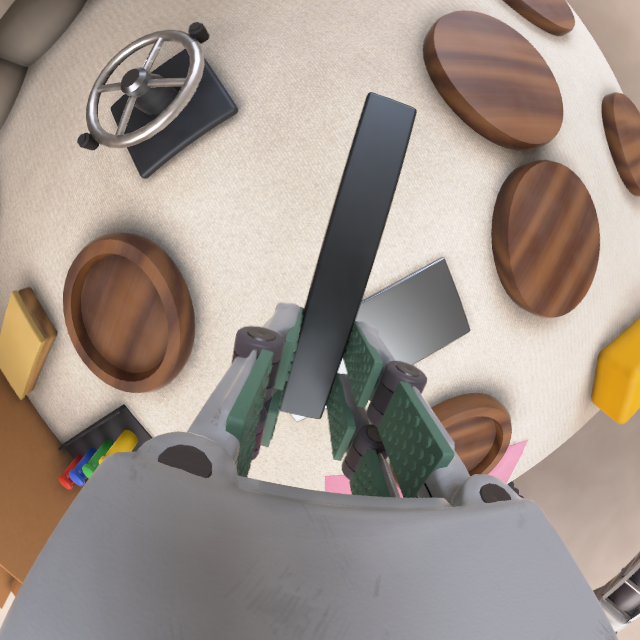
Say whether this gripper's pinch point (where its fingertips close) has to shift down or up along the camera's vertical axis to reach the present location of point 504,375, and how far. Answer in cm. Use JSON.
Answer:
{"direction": "down", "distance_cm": 4.6}

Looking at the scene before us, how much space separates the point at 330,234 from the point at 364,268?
22 millimetres

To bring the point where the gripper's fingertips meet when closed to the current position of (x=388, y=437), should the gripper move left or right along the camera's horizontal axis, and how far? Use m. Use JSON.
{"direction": "right", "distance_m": 0.023}

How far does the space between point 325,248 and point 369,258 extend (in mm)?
20

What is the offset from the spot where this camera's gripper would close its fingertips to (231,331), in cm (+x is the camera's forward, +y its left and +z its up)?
(14.3, 8.7, 1.4)

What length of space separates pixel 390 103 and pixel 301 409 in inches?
6.34

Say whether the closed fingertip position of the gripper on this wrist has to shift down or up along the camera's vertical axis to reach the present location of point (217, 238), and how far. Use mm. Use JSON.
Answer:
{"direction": "up", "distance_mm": 102}

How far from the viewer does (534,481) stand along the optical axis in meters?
1.248

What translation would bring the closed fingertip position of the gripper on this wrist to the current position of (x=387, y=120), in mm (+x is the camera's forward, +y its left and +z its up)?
(-25, -33, 116)

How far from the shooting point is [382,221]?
11.6cm

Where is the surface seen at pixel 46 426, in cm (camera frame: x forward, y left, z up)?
(31.0, 50.8, -19.8)

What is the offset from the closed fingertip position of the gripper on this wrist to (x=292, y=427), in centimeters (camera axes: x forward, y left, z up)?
(18.0, 3.0, -10.0)

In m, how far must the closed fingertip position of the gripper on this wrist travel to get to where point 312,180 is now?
0.182

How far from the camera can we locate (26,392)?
0.264 meters

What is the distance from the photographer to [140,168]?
0.669 feet

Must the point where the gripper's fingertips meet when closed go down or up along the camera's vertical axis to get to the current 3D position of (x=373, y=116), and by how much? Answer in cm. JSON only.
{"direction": "up", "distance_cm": 11.7}

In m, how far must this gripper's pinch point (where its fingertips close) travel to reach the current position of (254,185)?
0.188

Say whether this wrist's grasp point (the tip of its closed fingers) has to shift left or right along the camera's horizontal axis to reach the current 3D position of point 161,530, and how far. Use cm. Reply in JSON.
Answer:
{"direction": "left", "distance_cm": 1.5}

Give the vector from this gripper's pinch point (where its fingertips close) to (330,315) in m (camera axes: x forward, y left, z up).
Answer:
(0.002, -0.007, 0.027)

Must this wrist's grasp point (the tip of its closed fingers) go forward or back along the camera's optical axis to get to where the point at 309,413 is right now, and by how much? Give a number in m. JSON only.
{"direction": "forward", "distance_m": 0.019}
